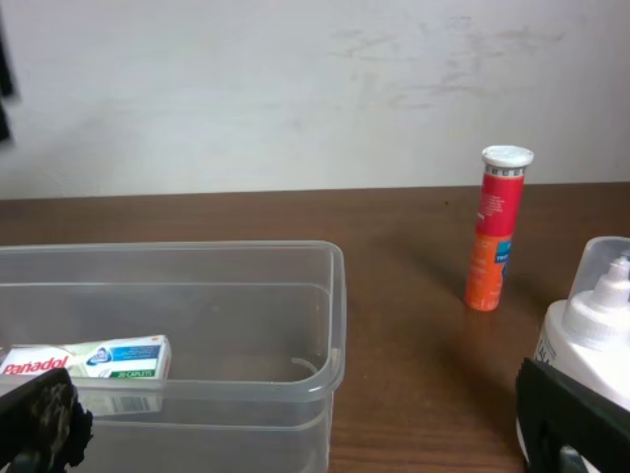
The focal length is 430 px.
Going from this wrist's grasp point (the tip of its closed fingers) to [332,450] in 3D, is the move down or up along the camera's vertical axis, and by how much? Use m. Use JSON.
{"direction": "down", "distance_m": 0.100}

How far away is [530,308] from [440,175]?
0.294 metres

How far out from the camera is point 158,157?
0.630 meters

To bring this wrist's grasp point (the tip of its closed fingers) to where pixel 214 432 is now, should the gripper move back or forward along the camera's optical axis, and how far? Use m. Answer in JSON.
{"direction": "forward", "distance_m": 0.118}

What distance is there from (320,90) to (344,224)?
0.618 ft

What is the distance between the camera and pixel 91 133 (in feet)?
2.015

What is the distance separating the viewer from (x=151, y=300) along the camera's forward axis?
12.69 inches

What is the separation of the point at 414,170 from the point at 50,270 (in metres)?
0.488

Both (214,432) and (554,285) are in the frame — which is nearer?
(214,432)

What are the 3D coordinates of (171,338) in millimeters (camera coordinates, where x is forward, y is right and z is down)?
(340, -118, 83)

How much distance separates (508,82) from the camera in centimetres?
57.2

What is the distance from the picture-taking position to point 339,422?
28.6cm

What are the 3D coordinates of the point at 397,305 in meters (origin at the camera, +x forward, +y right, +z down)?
(0.392, 0.073, 0.062)

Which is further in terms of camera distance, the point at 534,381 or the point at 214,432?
the point at 214,432

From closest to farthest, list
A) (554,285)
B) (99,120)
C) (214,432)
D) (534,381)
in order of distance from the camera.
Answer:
(534,381), (214,432), (554,285), (99,120)

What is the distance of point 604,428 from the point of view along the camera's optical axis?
0.069 m

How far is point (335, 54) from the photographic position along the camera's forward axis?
1.827 ft

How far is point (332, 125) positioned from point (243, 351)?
370mm

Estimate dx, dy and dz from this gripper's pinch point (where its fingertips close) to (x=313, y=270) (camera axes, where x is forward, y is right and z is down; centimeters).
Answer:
(20.2, 0.6, -1.1)

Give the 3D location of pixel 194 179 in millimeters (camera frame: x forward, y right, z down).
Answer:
(648, -187, -88)

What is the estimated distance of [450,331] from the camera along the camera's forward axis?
1.184 feet

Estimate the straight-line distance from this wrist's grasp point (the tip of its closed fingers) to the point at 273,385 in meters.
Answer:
0.106

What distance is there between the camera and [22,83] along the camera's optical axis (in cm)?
57.8

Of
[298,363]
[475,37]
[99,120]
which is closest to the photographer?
[298,363]

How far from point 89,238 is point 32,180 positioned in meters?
0.225

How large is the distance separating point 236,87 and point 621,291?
0.505 meters
